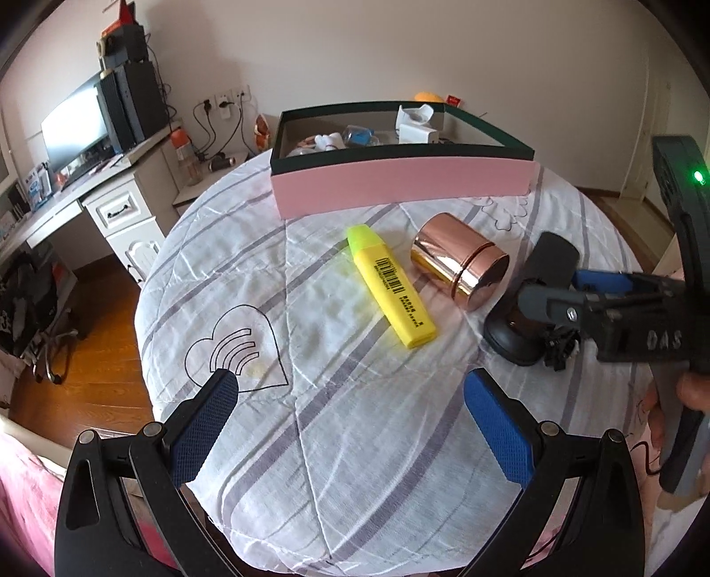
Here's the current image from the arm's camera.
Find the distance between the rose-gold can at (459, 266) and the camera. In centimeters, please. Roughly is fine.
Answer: That's 15 cm.
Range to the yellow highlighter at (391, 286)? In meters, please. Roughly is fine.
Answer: The camera is 0.16 m from the yellow highlighter at (391, 286).
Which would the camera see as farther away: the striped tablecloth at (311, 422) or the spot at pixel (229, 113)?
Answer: Looks like the spot at pixel (229, 113).
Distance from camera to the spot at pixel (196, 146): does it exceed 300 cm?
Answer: No.
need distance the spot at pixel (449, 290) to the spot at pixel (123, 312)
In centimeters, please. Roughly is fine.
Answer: Estimated: 163 cm.
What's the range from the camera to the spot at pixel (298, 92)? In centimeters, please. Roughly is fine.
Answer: It's about 102 cm away.
